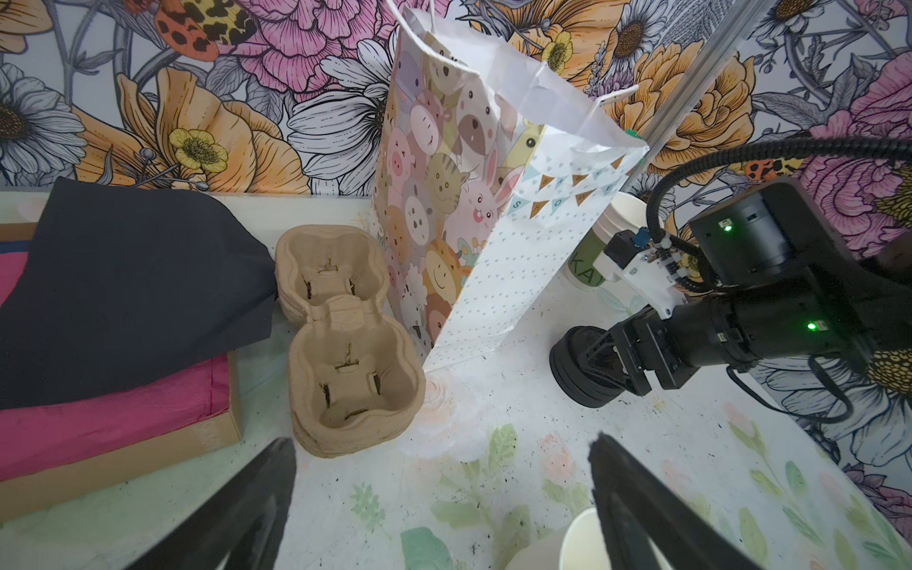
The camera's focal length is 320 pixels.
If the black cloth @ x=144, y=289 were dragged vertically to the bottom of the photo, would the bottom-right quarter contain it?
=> no
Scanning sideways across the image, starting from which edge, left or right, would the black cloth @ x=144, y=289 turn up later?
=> right
